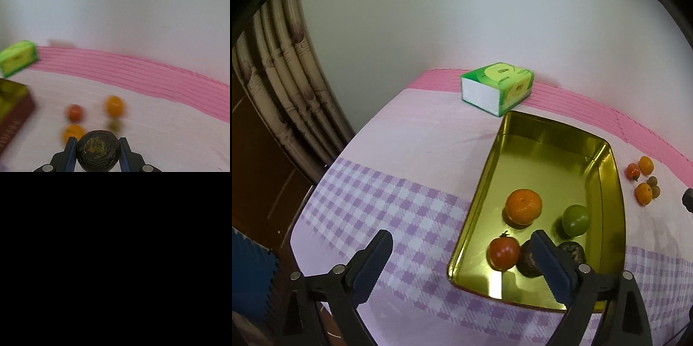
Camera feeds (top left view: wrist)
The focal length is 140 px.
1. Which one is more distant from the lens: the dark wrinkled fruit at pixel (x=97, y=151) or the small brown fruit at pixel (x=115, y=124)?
I think the small brown fruit.
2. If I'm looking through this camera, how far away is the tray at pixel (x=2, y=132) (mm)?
It's roughly 195 millimetres from the lens.
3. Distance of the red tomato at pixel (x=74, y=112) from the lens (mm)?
That's 231 millimetres.
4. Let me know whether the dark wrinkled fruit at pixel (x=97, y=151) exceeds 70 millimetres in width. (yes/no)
no
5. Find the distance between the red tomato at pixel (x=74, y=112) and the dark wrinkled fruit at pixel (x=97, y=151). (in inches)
~5.3 inches
